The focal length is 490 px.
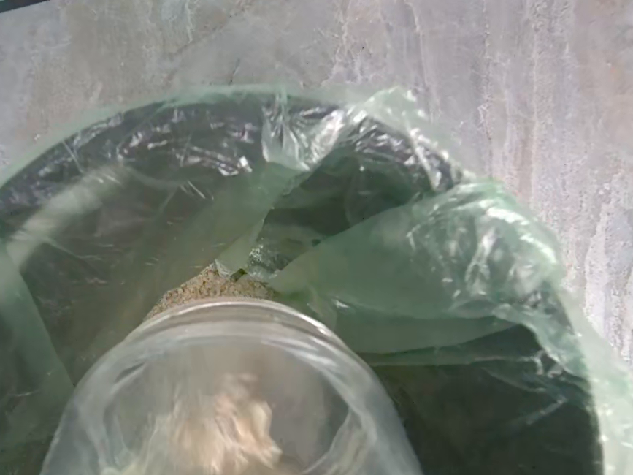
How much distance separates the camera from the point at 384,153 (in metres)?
0.157

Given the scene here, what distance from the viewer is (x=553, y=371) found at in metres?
0.159

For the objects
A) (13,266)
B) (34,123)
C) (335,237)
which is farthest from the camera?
(34,123)

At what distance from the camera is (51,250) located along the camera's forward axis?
5.42 inches

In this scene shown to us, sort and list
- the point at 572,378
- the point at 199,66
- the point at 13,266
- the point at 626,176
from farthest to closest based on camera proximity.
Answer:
the point at 626,176, the point at 199,66, the point at 572,378, the point at 13,266

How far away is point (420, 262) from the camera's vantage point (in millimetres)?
168

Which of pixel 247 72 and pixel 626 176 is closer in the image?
pixel 247 72

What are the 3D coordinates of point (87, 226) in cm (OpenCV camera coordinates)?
(-6.9, -0.3, 14.0)

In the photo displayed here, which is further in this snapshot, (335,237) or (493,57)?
(493,57)

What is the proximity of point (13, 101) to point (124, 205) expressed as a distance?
0.298 metres

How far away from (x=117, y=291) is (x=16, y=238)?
0.167 feet

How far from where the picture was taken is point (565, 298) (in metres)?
0.155

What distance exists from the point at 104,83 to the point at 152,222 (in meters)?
0.284

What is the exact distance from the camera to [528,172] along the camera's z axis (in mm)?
471

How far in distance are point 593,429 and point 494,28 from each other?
412 mm

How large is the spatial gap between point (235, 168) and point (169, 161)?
0.066 ft

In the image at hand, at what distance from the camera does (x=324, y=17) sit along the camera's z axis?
451 millimetres

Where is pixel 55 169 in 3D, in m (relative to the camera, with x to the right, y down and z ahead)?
(-0.071, -0.017, 0.126)

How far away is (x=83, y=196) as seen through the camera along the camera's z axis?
133 millimetres

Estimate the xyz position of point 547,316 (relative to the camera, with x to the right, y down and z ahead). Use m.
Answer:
(0.064, 0.022, 0.153)

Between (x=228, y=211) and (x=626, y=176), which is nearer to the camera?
(x=228, y=211)

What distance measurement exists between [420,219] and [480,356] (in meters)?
0.055

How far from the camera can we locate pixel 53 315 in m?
0.158
